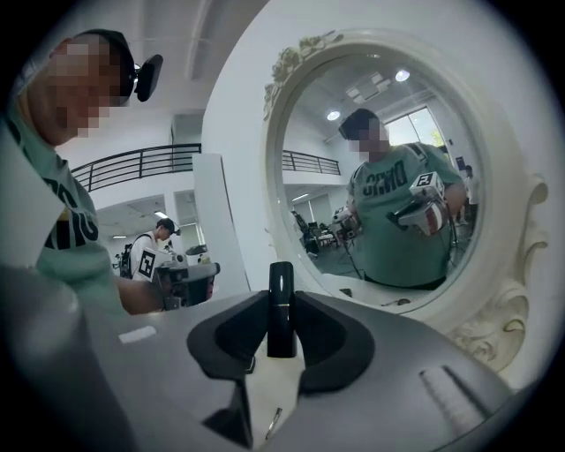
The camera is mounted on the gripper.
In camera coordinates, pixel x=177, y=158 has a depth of 260.2 centimetres.
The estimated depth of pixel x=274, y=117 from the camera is 29.7 centimetres.
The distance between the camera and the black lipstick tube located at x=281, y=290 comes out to 10.8 centimetres.
